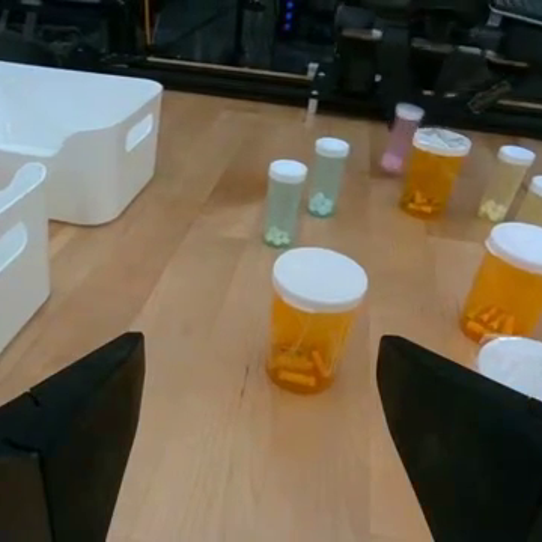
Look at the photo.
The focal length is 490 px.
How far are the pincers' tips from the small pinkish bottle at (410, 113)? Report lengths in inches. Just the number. 17.2
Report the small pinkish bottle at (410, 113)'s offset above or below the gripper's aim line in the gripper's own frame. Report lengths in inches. up 1.7
